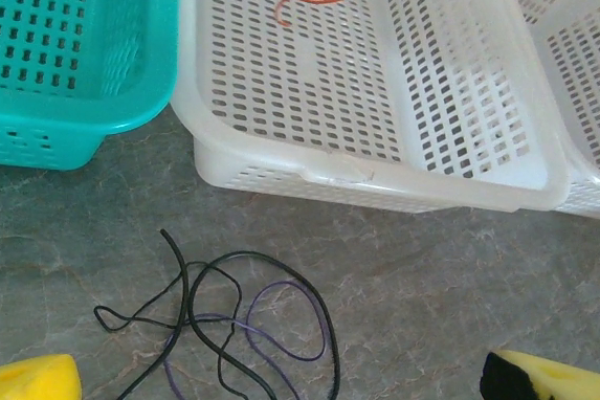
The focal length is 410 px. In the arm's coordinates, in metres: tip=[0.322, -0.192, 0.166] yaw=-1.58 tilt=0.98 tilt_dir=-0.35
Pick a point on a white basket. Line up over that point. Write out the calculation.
White basket: at (401, 98)
Where the gripper would land: (153, 398)
Error right in the picture ~ 0.194 m
Error up in the picture ~ 0.259 m
Picture right, in the arm's axes = (cos(yaw), sin(yaw)) = (cos(-1.58), sin(-1.58)) = (-0.009, -1.000)
Picture up, in the arm's axes = (-sin(yaw), cos(yaw)) = (1.000, -0.009)
Move = error right * picture right + error up * picture up = 0.194 * (-0.009, -1.000) + 0.259 * (1.000, -0.009) = (0.257, -0.196) m
New position = tip + move = (0.322, -0.192) + (0.257, -0.196) = (0.579, -0.388) m
Distance to move = sqrt(0.257**2 + (-0.196)**2) = 0.323 m
Lined up to begin with (within 0.02 m)? 0.323 >= 0.02, so no
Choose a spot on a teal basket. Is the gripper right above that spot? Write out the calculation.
Teal basket: at (60, 57)
Where the gripper would land: (153, 398)
Error right in the picture ~ -0.085 m
Error up in the picture ~ 0.201 m
Picture right, in the arm's axes = (cos(yaw), sin(yaw)) = (cos(-1.58), sin(-1.58)) = (-0.009, -1.000)
Picture up, in the arm's axes = (-sin(yaw), cos(yaw)) = (1.000, -0.009)
Move = error right * picture right + error up * picture up = -0.085 * (-0.009, -1.000) + 0.201 * (1.000, -0.009) = (0.202, 0.083) m
New position = tip + move = (0.322, -0.192) + (0.202, 0.083) = (0.524, -0.109) m
Distance to move = sqrt(0.202**2 + 0.083**2) = 0.218 m
Lined up (within 0.02 m)? 0.218 >= 0.02, so no
